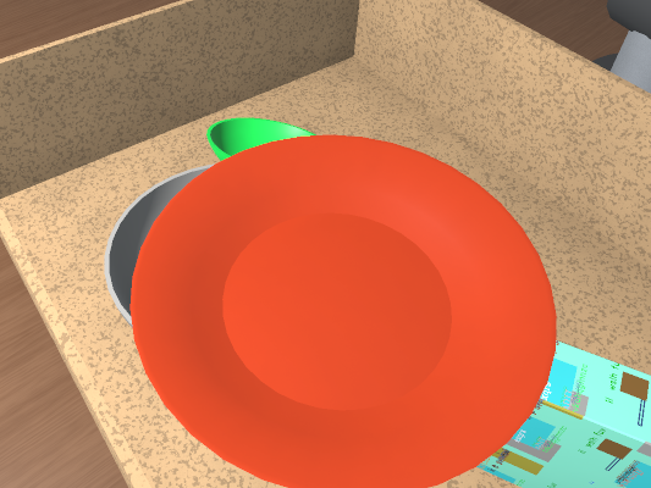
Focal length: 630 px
measured depth of point (21, 372):
404 mm.
measured depth of the plate at pixel (343, 316):
348 mm.
measured depth of point (456, 259):
371 mm.
measured depth of point (365, 453):
293 mm.
measured depth of point (484, 222):
374 mm.
measured depth of point (260, 267):
363 mm.
